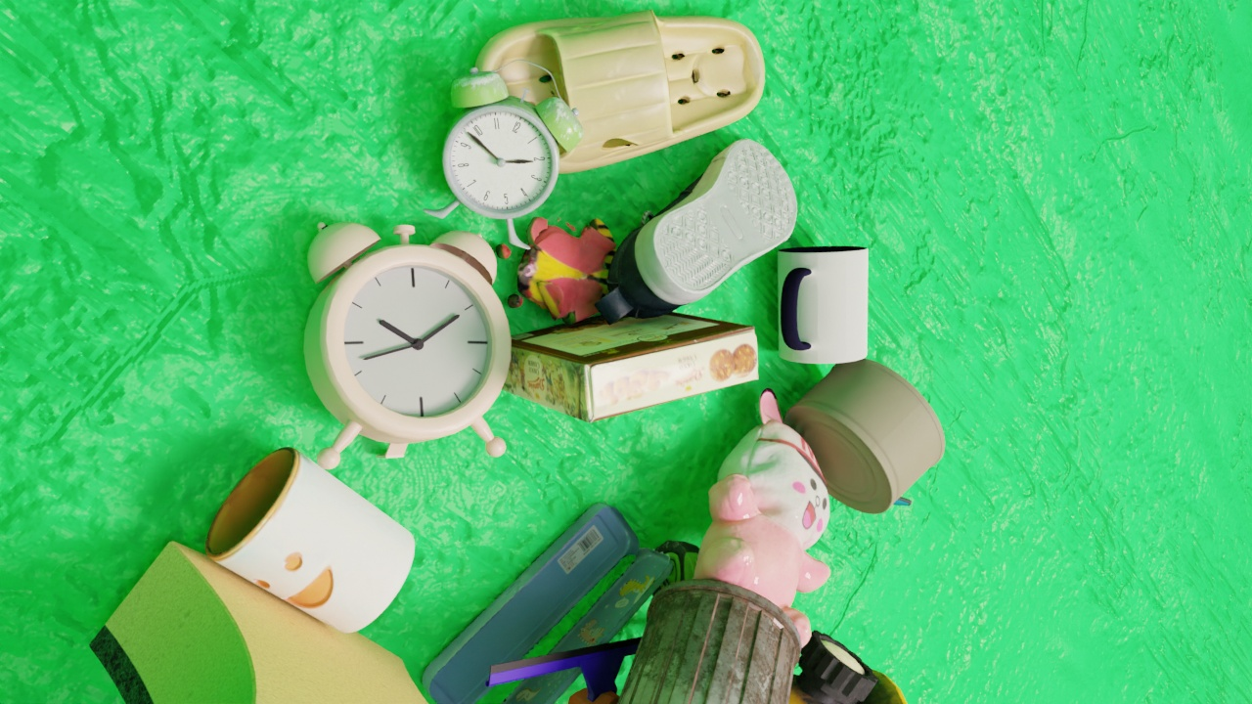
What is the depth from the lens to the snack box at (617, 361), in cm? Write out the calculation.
Opposite edges: (505, 388), (756, 333)
Actual size across the line of sight ≈ 18.9 cm
Apparent size = sqrt((756 - 505)^2 + (388 - 333)^2) = 257 px
Focal length ≈ 900 px
Distance from the camera = focal length * actual size / apparent size = 900 * 18.9 / 257 = 66.2 cm
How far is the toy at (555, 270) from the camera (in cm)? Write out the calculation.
Opposite edges: (596, 219), (567, 322)
Actual size across the line of sight ≈ 8.3 cm
Apparent size = sqrt((596 - 567)^2 + (322 - 219)^2) = 107 px
Distance from the camera = focal length * actual size / apparent size = 900 * 8.3 / 107 = 69.8 cm
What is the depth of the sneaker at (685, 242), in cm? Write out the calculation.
Opposite edges: (603, 317), (784, 168)
Actual size across the line of sight ≈ 18.9 cm
Apparent size = sqrt((784 - 603)^2 + (317 - 168)^2) = 234 px
Distance from the camera = focal length * actual size / apparent size = 900 * 18.9 / 234 = 72.7 cm
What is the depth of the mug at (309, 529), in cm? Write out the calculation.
Opposite edges: (231, 491), (392, 602)
Actual size across the line of sight ≈ 12.8 cm
Apparent size = sqrt((392 - 231)^2 + (602 - 491)^2) = 196 px
Distance from the camera = focal length * actual size / apparent size = 900 * 12.8 / 196 = 58.8 cm
